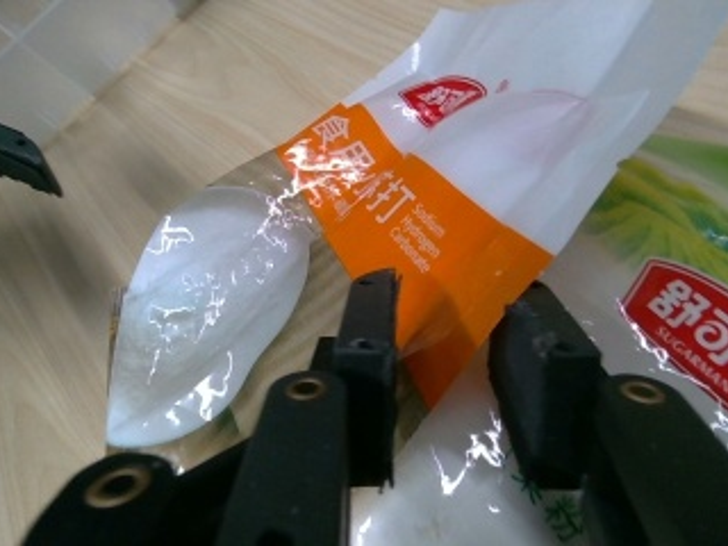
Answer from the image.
<question>Tell me the distance from the camera to point (342, 346).
1. 28 millimetres 2. 73 millimetres 3. 46 millimetres</question>
<answer>2. 73 millimetres</answer>
<question>Tell me whether point (169, 276) is closer to the camera than point (240, 55).
1. Yes 2. No</question>
<answer>1. Yes</answer>
<question>distance camera point (1, 58)
1. 273 millimetres 2. 102 millimetres 3. 62 millimetres 4. 167 millimetres</question>
<answer>1. 273 millimetres</answer>
<question>Give an estimate of the distance between point (240, 55) and point (1, 58).
1. 123 millimetres 2. 227 millimetres</question>
<answer>1. 123 millimetres</answer>
<question>Depth-wise, point (631, 114) or point (167, 226): which comes first?
1. point (167, 226) 2. point (631, 114)</question>
<answer>2. point (631, 114)</answer>
<question>Tell me the distance from the viewpoint to point (724, 315).
1. 98 millimetres 2. 27 millimetres 3. 52 millimetres</question>
<answer>1. 98 millimetres</answer>
<question>In three-dimensional space, how far apart are point (342, 346) and point (724, 315)?
1. 82 millimetres 2. 203 millimetres 3. 129 millimetres 4. 318 millimetres</question>
<answer>1. 82 millimetres</answer>
